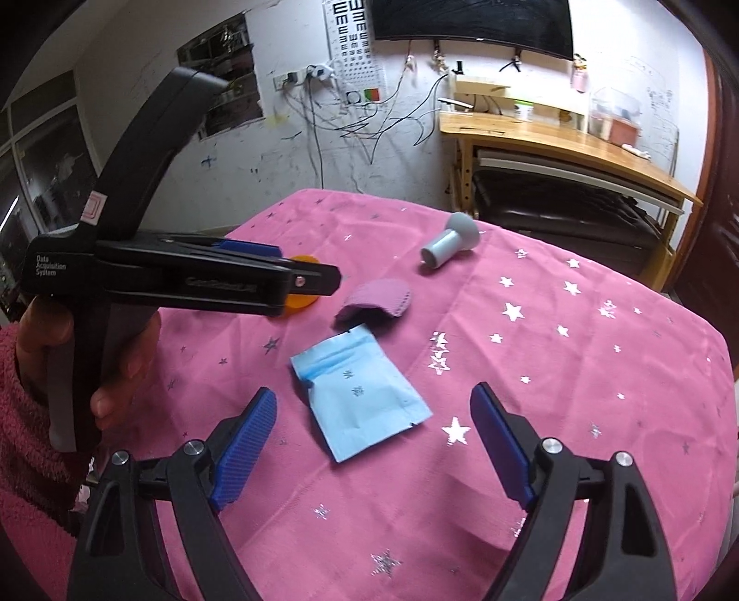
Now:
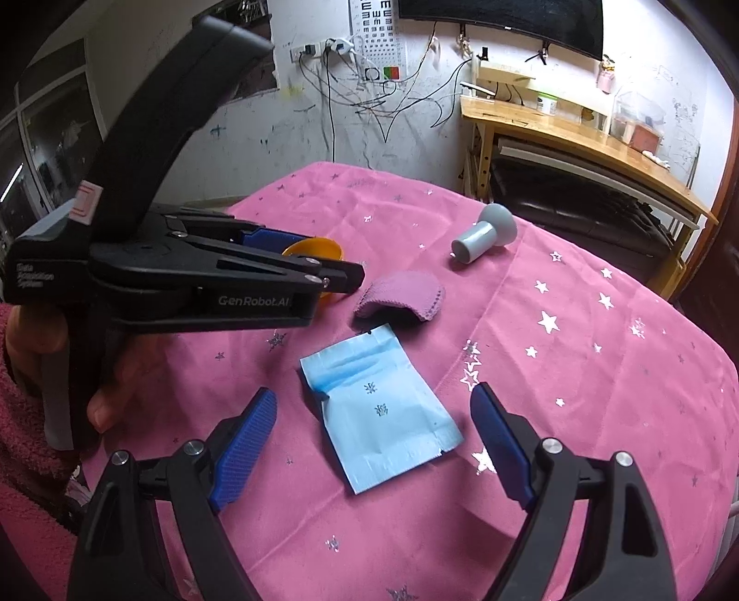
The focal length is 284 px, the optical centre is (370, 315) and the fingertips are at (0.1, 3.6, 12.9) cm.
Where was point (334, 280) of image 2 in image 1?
[310, 280]
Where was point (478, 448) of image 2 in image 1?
[448, 422]
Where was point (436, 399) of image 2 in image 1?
[406, 381]
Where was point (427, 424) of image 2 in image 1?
[398, 401]
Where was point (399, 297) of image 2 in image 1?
[372, 299]
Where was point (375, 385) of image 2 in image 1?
[352, 371]
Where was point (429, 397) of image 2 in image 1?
[399, 379]
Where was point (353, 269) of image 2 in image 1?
[329, 271]
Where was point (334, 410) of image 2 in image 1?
[318, 394]
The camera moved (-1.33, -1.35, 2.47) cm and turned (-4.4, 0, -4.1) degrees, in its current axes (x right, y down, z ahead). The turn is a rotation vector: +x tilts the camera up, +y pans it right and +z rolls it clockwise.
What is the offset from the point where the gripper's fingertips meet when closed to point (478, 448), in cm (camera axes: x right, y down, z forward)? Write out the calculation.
Same point in image 1: (448, 422)
Lens distortion: too large to triangulate
Estimated depth ≈ 11.1 cm
Right of the camera ≈ 4.8 cm
Down from the camera ≈ 6.0 cm
Offset = (right, down, depth) - fingertips = (4.8, 6.0, 11.1) - (0.1, 3.6, 12.9) = (4.7, 2.4, -1.8) cm
Between the fingers? maybe
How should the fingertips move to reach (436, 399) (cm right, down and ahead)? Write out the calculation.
Same point in image 1: (406, 381)
Lens distortion: small
With the camera's turn undone = (406, 381) rotated by (4.4, 0, 4.1) degrees = (401, 361)
Disparity in y = 361 - 399 = -38 px
Pixels from centre = 361 - 315 = 46 px
Depth = (focal length × move down - pixels from centre × move ahead) / disparity = (284 × (-1.35) - 46 × 2.47) / (-38) = (-383.4 - 113.62) / (-38) = -497.02 / (-38) = 13.1 cm
Right of the camera ≈ 3.2 cm
Down from the camera ≈ 4.1 cm
Offset = (right, down, depth) - fingertips = (3.2, 4.1, 13.1) - (0.1, 3.6, 12.9) = (3.1, 0.5, 0.2) cm
Between the fingers? maybe
